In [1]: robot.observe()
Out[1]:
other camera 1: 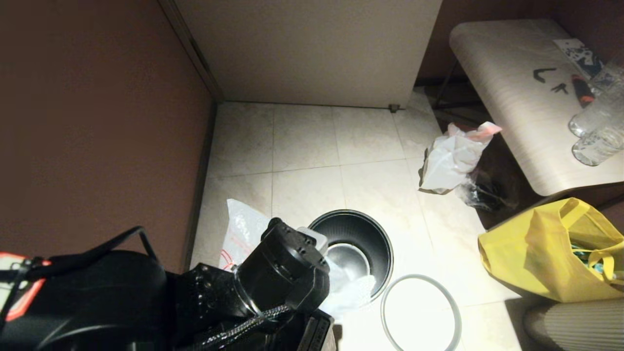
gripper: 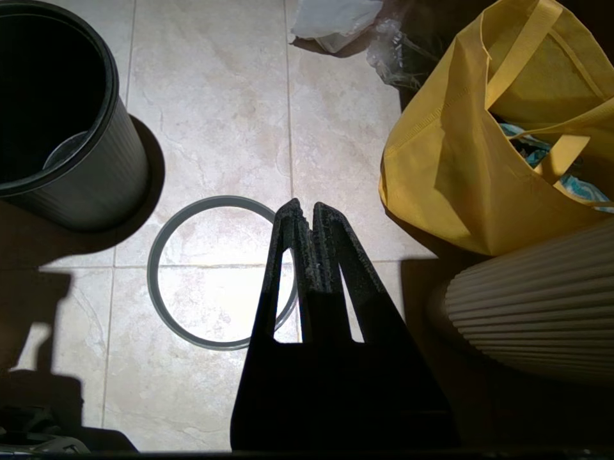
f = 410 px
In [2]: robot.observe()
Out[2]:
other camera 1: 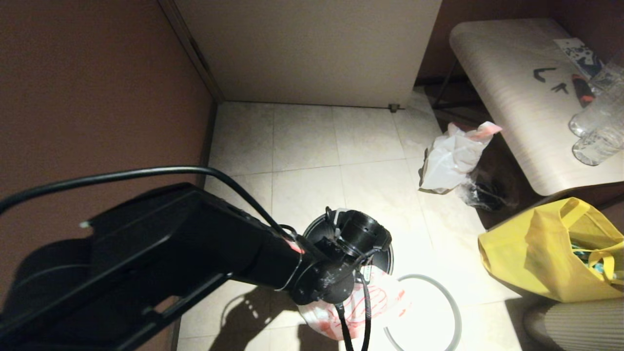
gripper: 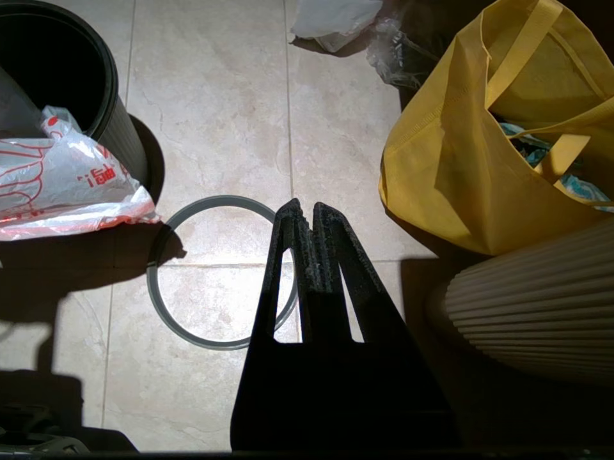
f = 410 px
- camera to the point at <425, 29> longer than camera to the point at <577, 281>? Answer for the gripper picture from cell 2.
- yes
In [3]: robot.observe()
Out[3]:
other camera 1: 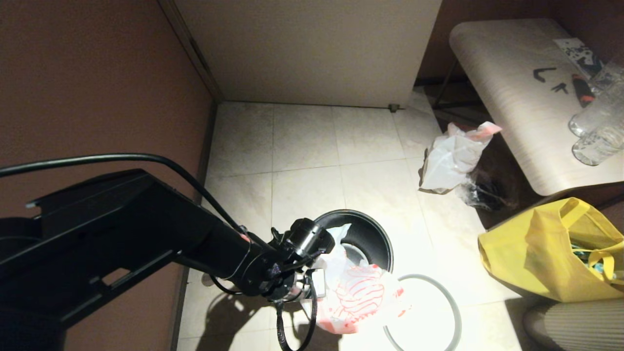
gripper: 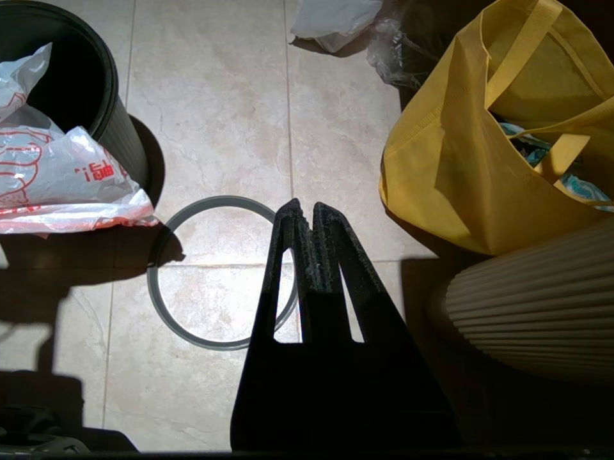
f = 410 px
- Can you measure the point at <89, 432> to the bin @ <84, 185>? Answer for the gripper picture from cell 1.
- 37.6 cm
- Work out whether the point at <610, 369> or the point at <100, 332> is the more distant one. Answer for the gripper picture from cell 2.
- the point at <100, 332>
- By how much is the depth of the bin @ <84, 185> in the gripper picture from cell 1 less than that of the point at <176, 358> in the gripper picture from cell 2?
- 12.6 cm
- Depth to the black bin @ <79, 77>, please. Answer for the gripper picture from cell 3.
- 57.6 cm
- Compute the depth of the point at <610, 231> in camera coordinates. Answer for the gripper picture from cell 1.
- 36.4 cm
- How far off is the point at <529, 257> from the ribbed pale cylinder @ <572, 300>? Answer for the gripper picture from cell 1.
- 7.6 cm
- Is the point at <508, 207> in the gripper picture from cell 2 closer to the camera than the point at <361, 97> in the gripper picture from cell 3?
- yes
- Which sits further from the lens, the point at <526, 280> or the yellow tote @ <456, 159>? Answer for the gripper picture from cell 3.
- the yellow tote @ <456, 159>
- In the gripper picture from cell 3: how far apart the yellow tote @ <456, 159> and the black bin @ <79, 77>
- 54.2 cm
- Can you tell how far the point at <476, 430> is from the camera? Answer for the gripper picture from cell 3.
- 65.3 cm
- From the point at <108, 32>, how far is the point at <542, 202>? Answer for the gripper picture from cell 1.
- 80.6 cm
